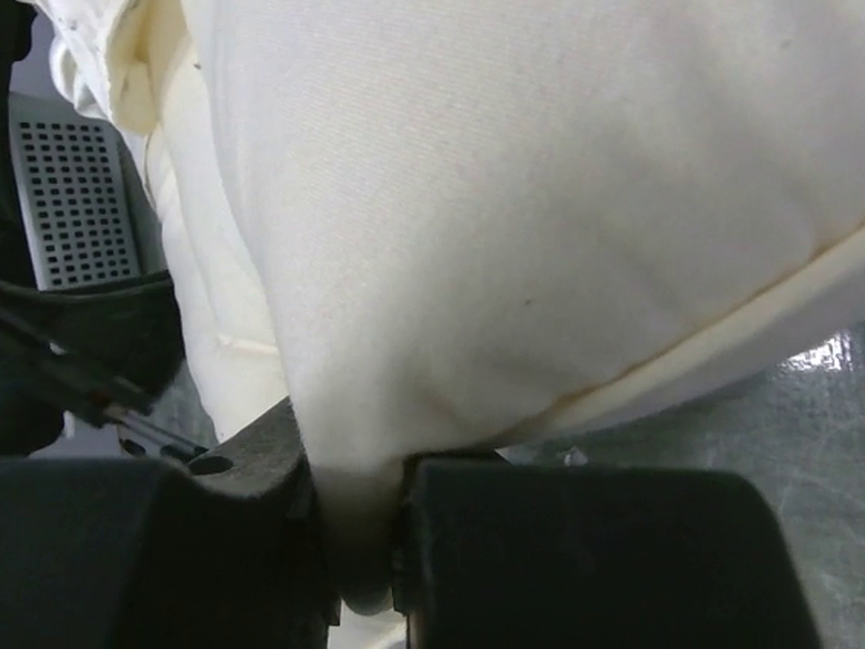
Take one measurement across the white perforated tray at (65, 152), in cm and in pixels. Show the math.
Real size ≈ 9.8 cm
Edge pixels: (21, 194), (121, 178)
Size in the image = sqrt((121 - 21)^2 + (194 - 178)^2) = 101 px
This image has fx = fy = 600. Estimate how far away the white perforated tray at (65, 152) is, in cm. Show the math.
Depth = focal length * real size / size in the image = 600 * 9.8 / 101 = 58.2 cm
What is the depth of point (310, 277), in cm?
8.1
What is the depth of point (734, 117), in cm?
7.3
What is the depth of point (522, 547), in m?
0.031
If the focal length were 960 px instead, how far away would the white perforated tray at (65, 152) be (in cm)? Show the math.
Depth = focal length * real size / size in the image = 960 * 9.8 / 101 = 93.1 cm
